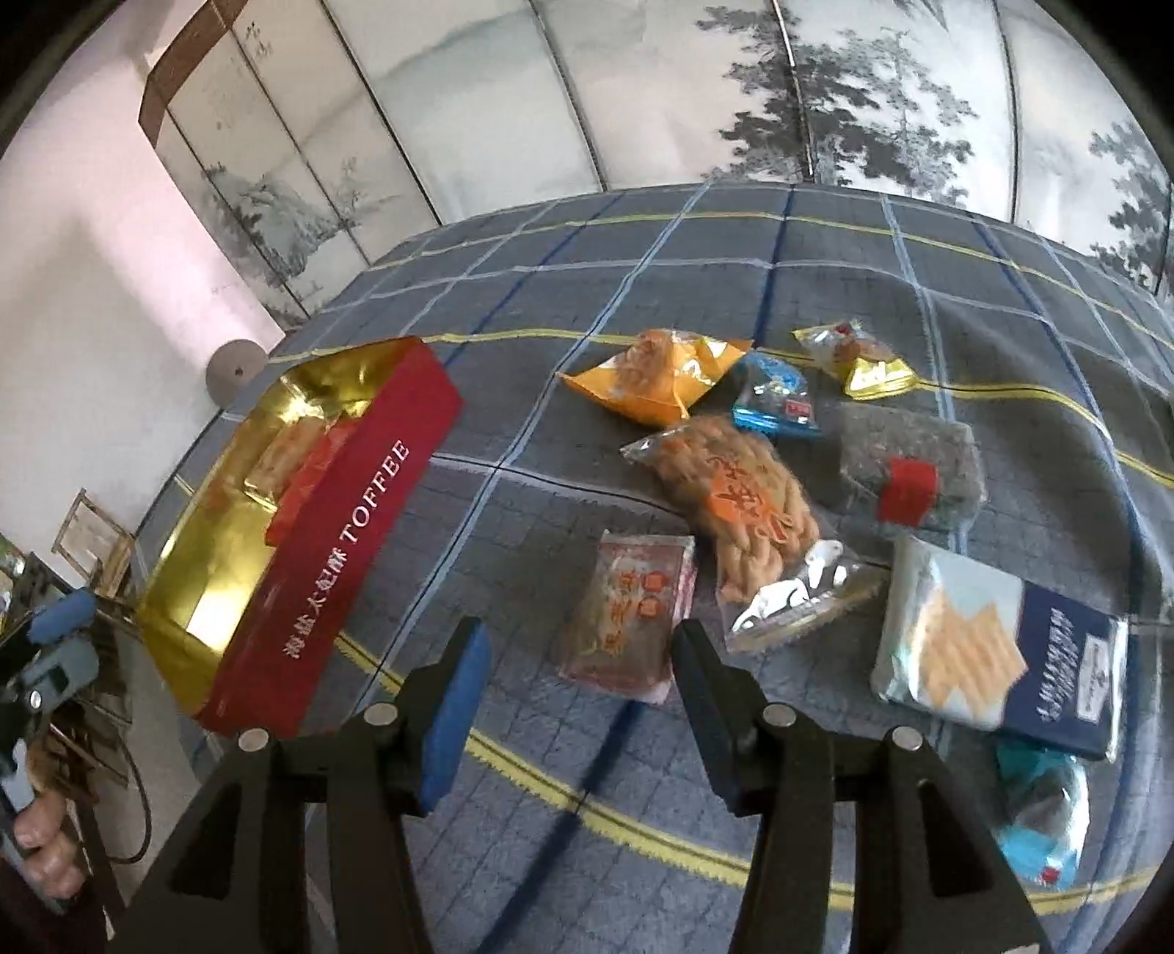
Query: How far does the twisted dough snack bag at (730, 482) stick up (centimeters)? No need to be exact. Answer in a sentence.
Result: It's 2 cm tall.
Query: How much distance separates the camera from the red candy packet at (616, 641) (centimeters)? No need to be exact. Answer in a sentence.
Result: The camera is 13 cm from the red candy packet at (616, 641).
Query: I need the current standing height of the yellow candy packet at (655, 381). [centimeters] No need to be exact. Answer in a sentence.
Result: It's 3 cm tall.
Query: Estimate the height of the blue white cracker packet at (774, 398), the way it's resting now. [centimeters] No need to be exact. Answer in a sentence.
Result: It's 2 cm tall.
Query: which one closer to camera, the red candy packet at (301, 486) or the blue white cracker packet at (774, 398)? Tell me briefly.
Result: Closer: the blue white cracker packet
